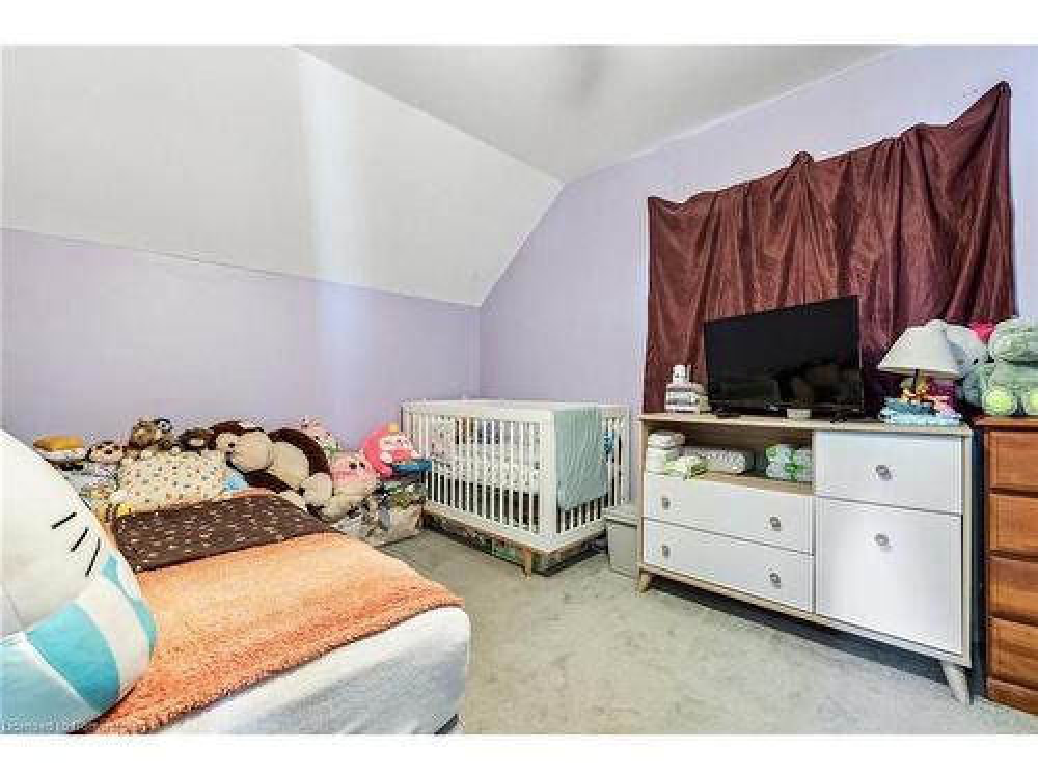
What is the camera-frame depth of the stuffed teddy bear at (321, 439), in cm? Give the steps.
Edge pixels: (303, 418), (337, 454)
Real size across the line of sight ≈ 30.3 cm
Size in pixels = √((337 − 303)² + (454 − 418)²) = 50 px
Focal length ≈ 450 px
Depth = focal length × real size ÷ size in pixels = 450 × 30.3 ÷ 50 = 272.7 cm
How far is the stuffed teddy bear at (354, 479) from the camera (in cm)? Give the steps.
Edge pixels: (353, 451), (353, 506)
Real size across the line of sight ≈ 32.2 cm
Size in pixels = 506 − 451 = 55 px
Depth = focal length × real size ÷ size in pixels = 450 × 32.2 ÷ 55 = 263.5 cm
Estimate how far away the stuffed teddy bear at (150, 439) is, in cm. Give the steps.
Edge pixels: (124, 445), (177, 445)
Real size across the line of sight ≈ 24.9 cm
Size in pixels = 177 − 124 = 53 px
Depth = focal length × real size ÷ size in pixels = 450 × 24.9 ÷ 53 = 211.4 cm
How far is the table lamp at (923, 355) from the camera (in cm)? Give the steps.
Edge pixels: (878, 370), (945, 331)
Real size across the line of sight ≈ 26.6 cm
Size in pixels = √((945 − 878)² + (370 − 331)²) = 78 px
Depth = focal length × real size ÷ size in pixels = 450 × 26.6 ÷ 78 = 153.5 cm
